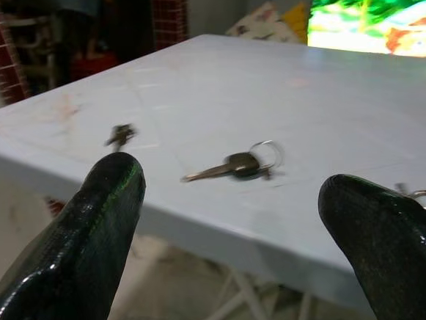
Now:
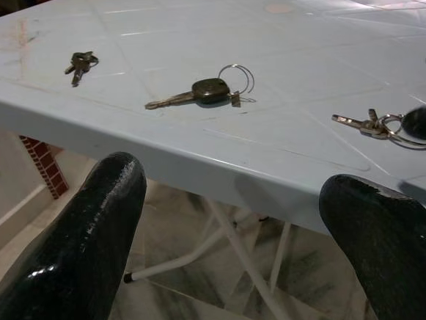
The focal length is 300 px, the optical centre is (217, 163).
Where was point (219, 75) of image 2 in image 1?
[249, 151]
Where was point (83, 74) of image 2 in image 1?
[121, 146]
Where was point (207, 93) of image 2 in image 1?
[238, 167]
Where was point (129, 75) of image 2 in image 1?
[164, 148]
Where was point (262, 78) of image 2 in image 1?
[288, 151]
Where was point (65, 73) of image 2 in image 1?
[105, 144]
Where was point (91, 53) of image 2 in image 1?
[128, 126]
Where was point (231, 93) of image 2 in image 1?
[260, 168]
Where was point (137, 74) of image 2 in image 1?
[171, 146]
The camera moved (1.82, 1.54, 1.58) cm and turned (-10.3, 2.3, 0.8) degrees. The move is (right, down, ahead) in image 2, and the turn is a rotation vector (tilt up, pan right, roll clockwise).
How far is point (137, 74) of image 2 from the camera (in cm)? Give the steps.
In image 1: (171, 146)
Lens distortion: small
Without the rotation = (171, 146) rotated by (10.3, -2.3, -0.8) degrees = (157, 91)
Shift in x = 157 - 137 = 20 px
Pixels from centre = 157 - 217 = -60 px
Depth = (focal length · move right - pixels from centre · move ahead) / shift = (300 · 1.82 - (-60) · 1.58) / 20 = (546 - (-94.8)) / 20 = 640.8 / 20 = 32.0 cm
